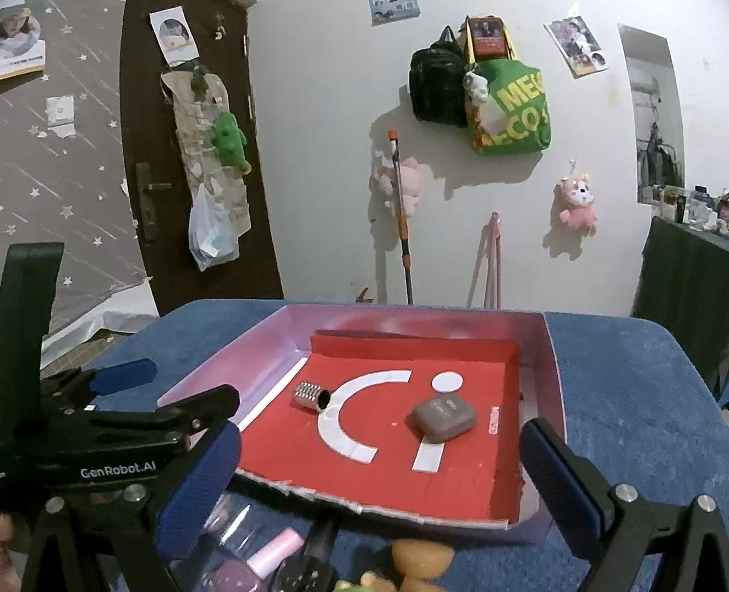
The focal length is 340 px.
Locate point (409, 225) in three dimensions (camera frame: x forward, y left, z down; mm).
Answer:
(1457, -194, -314)

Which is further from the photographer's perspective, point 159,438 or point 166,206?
point 166,206

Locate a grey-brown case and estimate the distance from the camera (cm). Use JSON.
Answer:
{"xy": [442, 419], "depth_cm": 26.4}

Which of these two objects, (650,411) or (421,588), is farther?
(650,411)

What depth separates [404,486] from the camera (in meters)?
0.22

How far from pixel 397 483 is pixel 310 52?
1.66 meters

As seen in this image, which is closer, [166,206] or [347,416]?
[347,416]

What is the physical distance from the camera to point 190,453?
0.08 metres

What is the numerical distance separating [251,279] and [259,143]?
67.8 centimetres

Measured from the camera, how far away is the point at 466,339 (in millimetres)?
354

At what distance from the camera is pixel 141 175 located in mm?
859

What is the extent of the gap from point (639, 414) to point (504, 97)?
1.15m

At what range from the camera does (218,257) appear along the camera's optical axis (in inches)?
43.65

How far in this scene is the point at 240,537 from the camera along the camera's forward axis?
0.621 ft

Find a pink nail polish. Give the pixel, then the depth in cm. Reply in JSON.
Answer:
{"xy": [252, 576], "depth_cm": 14.6}

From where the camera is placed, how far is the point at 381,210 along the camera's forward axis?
4.816 ft

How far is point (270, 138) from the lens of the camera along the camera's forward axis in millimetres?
1470

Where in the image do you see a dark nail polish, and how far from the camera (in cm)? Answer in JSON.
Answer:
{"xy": [307, 576], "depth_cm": 14.6}

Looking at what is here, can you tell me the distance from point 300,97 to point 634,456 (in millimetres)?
1659

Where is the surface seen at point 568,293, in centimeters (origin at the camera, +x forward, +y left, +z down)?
(134.2, -92.6, -3.0)

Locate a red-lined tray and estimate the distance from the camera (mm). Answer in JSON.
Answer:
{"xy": [554, 383], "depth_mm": 219}
